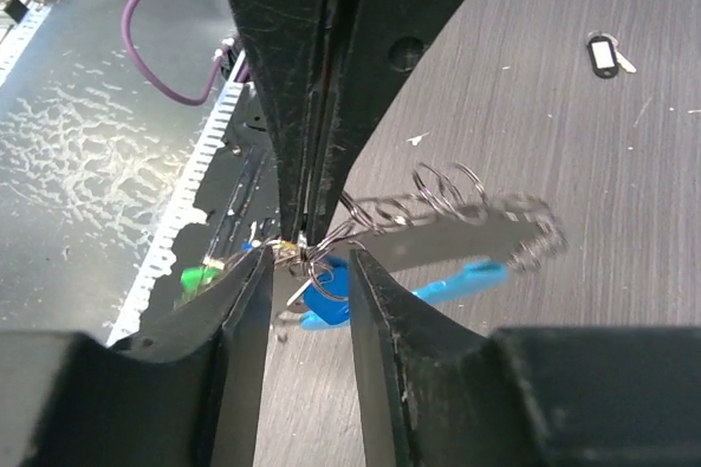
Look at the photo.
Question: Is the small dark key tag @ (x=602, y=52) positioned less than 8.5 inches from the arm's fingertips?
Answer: No.

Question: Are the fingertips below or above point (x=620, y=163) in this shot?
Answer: Below.

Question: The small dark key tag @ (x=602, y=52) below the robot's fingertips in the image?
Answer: No.

